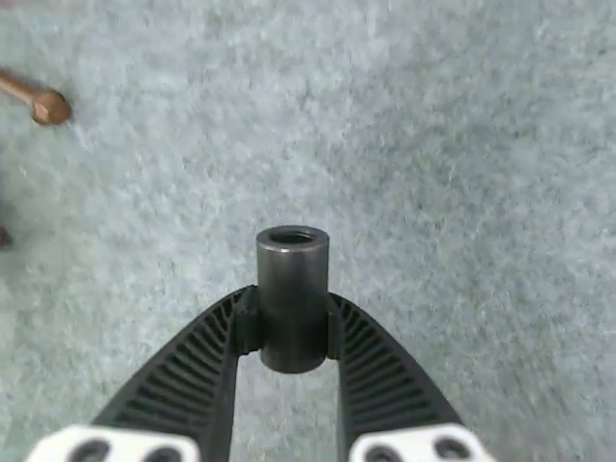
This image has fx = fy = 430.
From the lens, the spot at pixel column 127, row 337 is about 232 mm away.
From the viewpoint of this photo, the spot at pixel column 494, row 433 is 204 mm away.
In camera coordinates, the spot at pixel column 90, row 299 has a depth of 237 mm.
The distance from the camera to the spot at pixel column 359, row 19 is 226 mm.
The depth of the spot at pixel column 531, row 320 is 206 mm.
The z-distance from the camera to the spot at pixel column 317, row 349 is 123 mm.
